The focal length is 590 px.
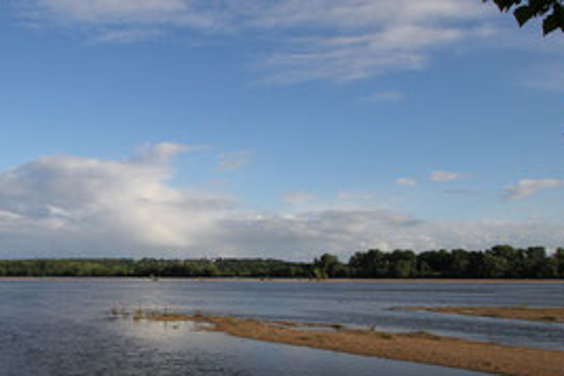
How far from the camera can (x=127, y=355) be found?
113ft

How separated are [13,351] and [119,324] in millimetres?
21436

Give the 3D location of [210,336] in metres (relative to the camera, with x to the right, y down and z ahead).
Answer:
(-5.81, 11.90, 46.32)

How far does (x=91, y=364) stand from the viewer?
30603 mm

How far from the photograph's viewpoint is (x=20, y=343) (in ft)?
124

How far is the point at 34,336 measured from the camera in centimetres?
4188

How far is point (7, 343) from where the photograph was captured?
37.6 m

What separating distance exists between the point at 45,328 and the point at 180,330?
39.4 feet

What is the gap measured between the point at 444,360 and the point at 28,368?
76.7 ft

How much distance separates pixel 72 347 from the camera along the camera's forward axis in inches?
1459

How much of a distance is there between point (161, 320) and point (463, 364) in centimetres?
3406

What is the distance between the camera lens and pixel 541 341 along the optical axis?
1938 inches

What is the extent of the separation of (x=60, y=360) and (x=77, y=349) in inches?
191

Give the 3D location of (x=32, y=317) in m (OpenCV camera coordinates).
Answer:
(-26.60, 13.91, 58.58)

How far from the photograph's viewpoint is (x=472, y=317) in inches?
2835

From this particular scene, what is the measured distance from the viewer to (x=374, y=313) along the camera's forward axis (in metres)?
77.1

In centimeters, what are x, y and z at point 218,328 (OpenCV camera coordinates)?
(-583, 1268, 5253)

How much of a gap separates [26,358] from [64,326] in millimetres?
20528
